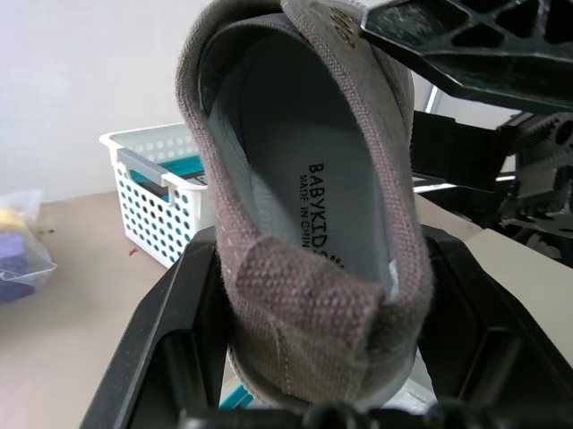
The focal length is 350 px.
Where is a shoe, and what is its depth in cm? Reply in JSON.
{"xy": [349, 240], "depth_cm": 10.8}
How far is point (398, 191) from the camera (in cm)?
6.1
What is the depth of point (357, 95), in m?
0.064
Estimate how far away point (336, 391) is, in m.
0.064
